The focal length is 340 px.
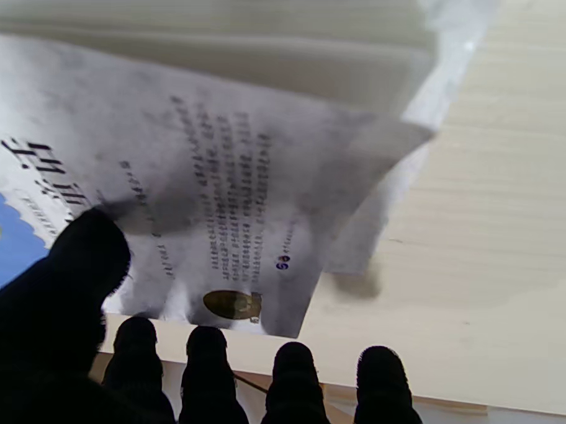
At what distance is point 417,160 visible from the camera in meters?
0.11

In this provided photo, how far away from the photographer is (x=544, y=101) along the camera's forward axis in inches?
3.60

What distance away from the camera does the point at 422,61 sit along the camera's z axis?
0.08 metres

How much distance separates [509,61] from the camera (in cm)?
8.4

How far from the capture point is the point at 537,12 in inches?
3.00

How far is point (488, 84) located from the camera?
0.09 m

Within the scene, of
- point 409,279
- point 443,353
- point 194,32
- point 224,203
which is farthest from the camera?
point 443,353

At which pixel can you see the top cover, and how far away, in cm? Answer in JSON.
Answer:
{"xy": [226, 178], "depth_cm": 10.1}

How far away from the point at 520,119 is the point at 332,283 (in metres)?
0.10

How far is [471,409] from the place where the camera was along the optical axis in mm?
388

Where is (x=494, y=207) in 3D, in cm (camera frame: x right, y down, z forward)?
(6.8, -0.1, 12.0)

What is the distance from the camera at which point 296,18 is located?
0.08m

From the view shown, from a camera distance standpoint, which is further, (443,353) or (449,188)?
(443,353)

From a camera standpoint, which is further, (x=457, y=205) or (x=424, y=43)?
(x=457, y=205)

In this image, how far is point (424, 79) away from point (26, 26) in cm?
9.6

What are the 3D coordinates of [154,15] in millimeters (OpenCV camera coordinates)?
(-29, -45, 75)

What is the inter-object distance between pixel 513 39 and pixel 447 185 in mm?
44

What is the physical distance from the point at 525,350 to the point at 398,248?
5.16 inches
